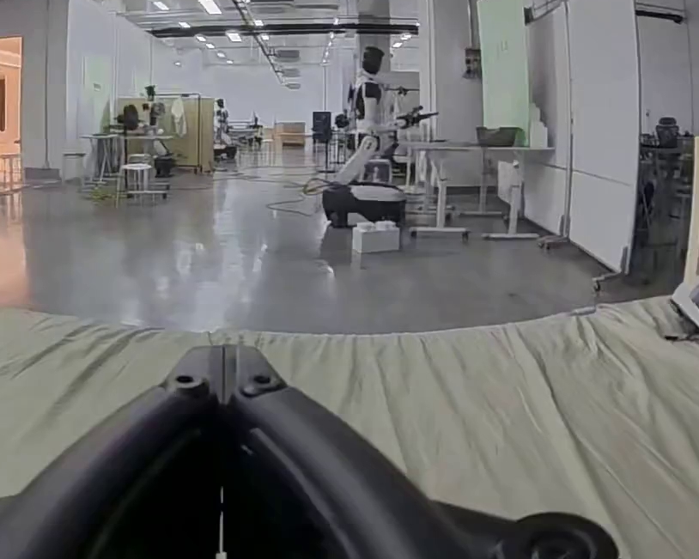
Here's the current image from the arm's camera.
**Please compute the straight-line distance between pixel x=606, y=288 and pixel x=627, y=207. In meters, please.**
My estimate is 0.460 meters.

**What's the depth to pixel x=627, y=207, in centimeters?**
Around 256.6 centimeters.

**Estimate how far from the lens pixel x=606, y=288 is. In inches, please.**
That's 103.0 inches.

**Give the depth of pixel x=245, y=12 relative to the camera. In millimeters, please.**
Roughly 6248 millimeters.

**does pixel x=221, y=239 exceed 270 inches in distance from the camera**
no

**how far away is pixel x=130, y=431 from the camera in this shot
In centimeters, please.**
Looks like 7.7 centimeters.

